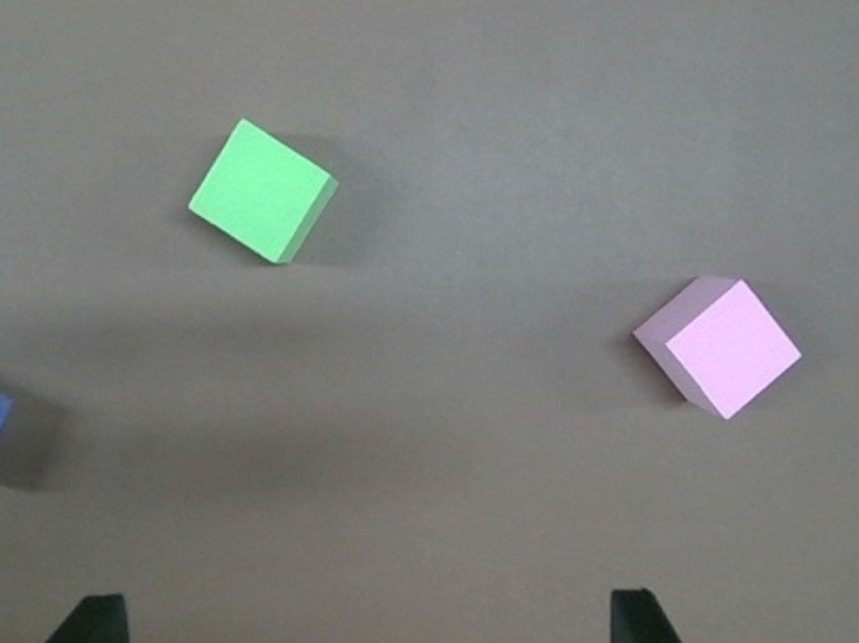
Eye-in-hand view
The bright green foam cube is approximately 6 cm in width.
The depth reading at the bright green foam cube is 46 cm.
